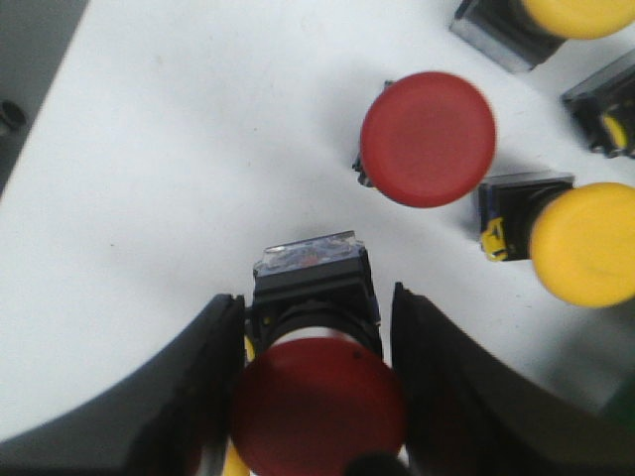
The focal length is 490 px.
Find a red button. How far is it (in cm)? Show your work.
Pixel: (429, 129)
Edge pixels: (361, 139), (495, 139)
Size in the image = 495 − 361 = 134 px
Physical size ≈ 3.8 cm
Distance = focal length × physical size / size in the image = 490 × 3.8 / 134 = 13.9 cm
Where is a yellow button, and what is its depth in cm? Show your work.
Pixel: (582, 233)
Edge pixels: (582, 187), (582, 304)
Size in the image = 304 − 187 = 117 px
Physical size ≈ 3.6 cm
Distance = focal length × physical size / size in the image = 490 × 3.6 / 117 = 15.1 cm
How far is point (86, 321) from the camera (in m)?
0.233
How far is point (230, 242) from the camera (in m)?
0.223
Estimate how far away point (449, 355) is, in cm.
9.0
